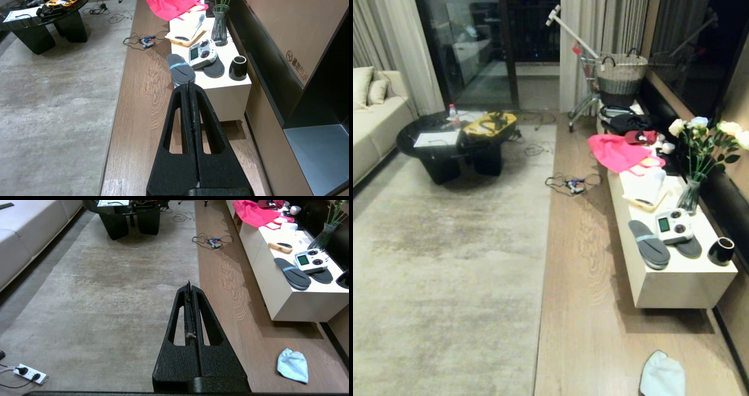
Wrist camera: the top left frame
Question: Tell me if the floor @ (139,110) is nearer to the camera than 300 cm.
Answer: yes

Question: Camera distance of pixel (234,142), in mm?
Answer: 1227 mm

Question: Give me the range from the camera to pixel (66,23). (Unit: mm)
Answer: 2009 mm

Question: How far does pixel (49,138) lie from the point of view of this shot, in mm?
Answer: 1360 mm

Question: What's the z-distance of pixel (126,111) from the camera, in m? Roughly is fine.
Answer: 1.46 m

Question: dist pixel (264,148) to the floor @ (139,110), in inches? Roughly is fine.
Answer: 34 in

